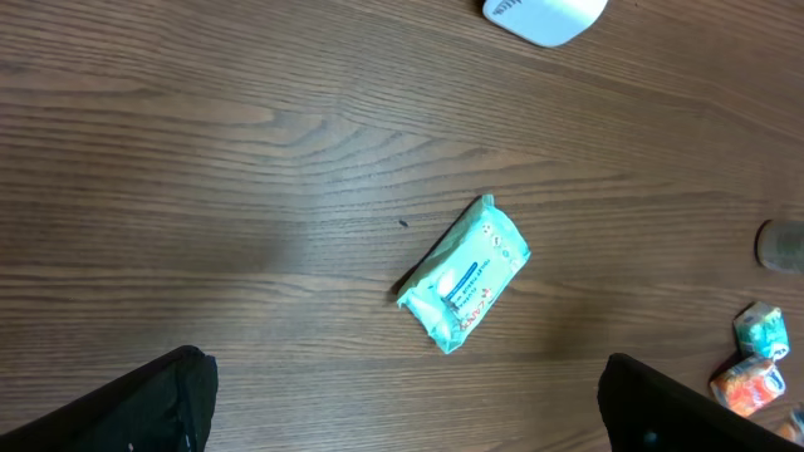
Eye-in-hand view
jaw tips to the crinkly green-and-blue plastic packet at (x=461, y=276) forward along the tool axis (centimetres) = 21.8
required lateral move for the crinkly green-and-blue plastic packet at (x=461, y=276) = right
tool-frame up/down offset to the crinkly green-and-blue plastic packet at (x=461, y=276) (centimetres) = down 11.6
